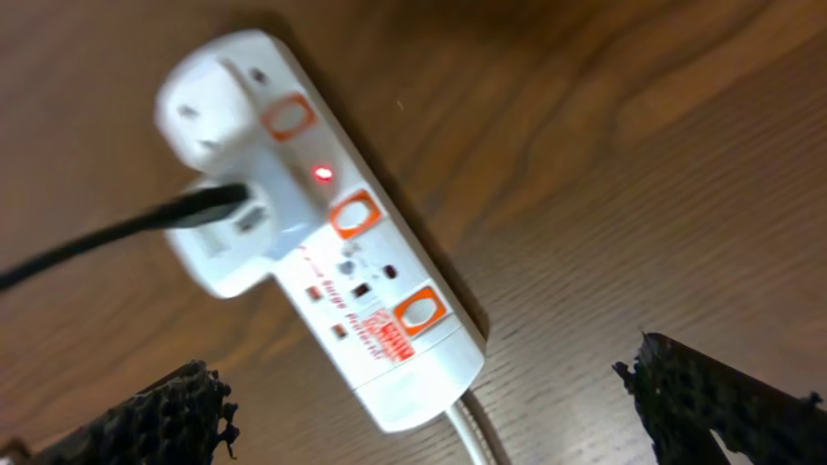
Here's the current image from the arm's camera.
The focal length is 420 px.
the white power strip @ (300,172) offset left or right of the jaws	left 5 centimetres
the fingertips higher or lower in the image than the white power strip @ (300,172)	lower
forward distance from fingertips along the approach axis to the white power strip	10 centimetres
